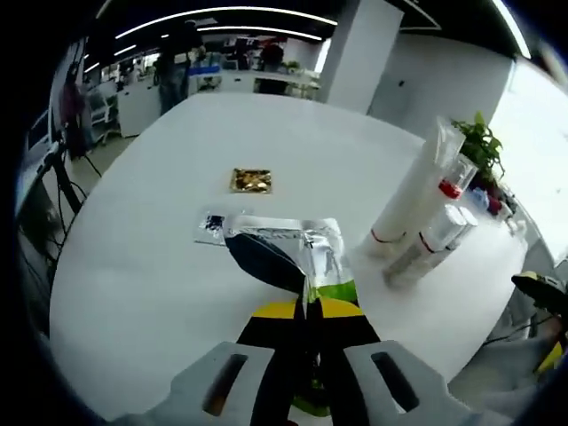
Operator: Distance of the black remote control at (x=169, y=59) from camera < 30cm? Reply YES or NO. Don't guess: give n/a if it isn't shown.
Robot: n/a
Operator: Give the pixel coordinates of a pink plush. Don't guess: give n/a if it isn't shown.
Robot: n/a
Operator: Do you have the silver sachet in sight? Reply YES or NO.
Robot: YES
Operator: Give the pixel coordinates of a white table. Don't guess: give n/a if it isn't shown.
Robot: (x=160, y=266)
